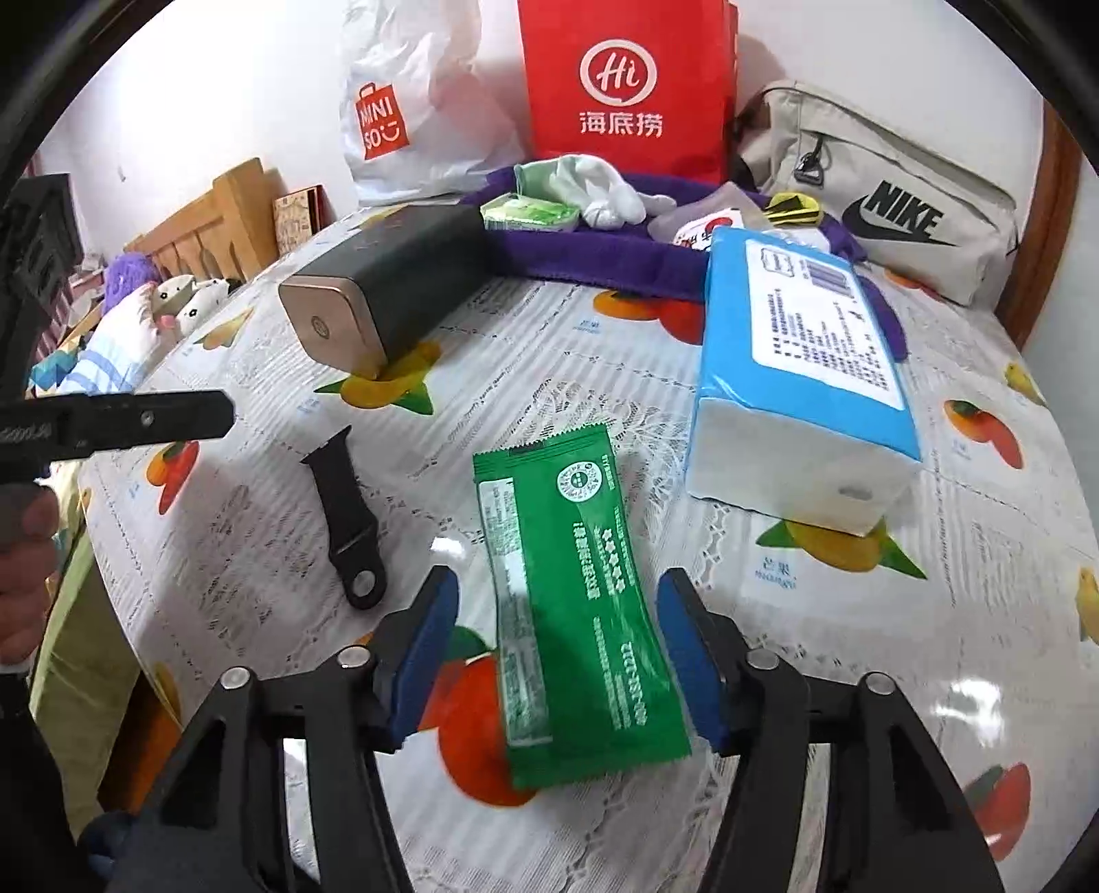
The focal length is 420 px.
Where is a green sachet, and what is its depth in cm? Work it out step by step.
Position in the image: (578, 619)
Edge pixels: (496, 623), (641, 590)
Size in pixels = √((641 - 496)² + (623 - 590)²) = 149 px
Physical size ≈ 5.0 cm
Distance from the camera = focal length × physical size / size in pixels = 420 × 5.0 / 149 = 14.1 cm
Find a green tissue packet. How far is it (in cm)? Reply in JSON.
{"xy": [529, 213], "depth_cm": 30.3}
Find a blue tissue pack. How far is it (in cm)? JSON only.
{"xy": [804, 385], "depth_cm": 12.2}
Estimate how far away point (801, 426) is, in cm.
11.7
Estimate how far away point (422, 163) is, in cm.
39.4
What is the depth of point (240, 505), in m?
0.172
